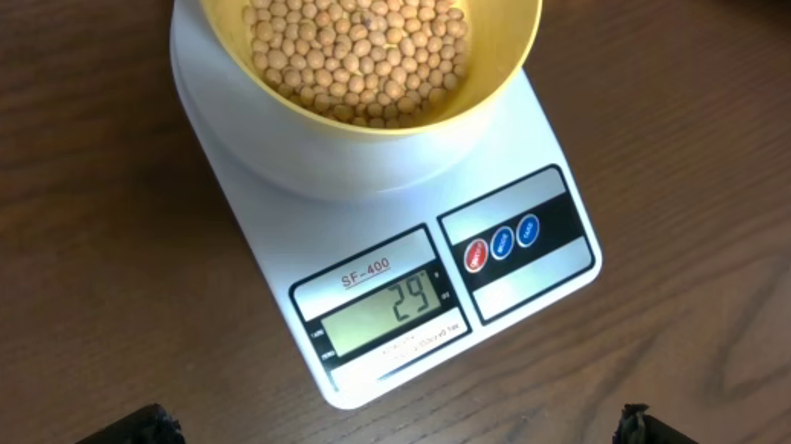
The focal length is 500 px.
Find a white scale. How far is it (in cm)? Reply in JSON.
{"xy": [417, 260], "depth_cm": 22.6}
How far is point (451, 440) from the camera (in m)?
0.24
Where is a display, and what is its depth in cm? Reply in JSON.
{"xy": [403, 299], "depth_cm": 22.5}
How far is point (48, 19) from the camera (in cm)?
22.4
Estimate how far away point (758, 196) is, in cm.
29.0
